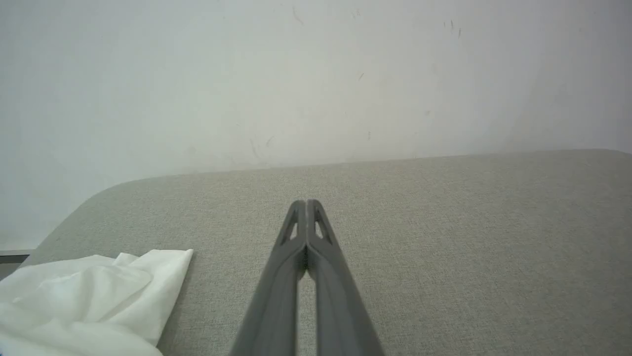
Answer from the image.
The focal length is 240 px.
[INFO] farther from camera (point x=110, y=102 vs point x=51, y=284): point x=110, y=102
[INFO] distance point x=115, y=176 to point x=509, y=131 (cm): 95.2
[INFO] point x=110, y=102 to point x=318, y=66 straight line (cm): 42.0
